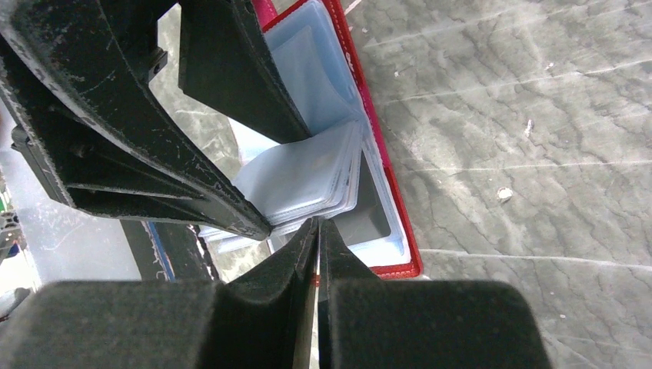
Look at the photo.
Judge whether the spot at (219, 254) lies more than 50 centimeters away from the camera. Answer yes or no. no
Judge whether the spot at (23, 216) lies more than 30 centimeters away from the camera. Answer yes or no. yes
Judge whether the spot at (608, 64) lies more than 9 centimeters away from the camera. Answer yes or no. yes
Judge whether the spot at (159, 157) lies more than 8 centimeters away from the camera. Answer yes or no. yes
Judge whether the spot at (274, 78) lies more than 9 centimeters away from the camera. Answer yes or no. yes
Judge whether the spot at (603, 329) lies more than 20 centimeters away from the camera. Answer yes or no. no
